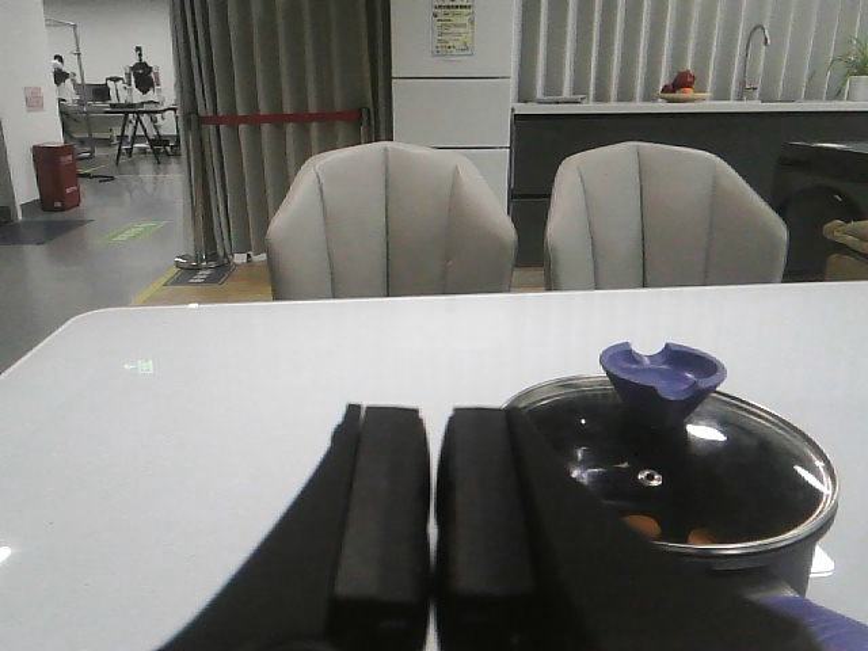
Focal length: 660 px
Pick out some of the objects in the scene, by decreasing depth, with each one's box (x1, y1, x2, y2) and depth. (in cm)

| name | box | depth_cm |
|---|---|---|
| beige chair | [545, 142, 788, 290] | 139.0 |
| beige chair | [266, 142, 517, 300] | 137.8 |

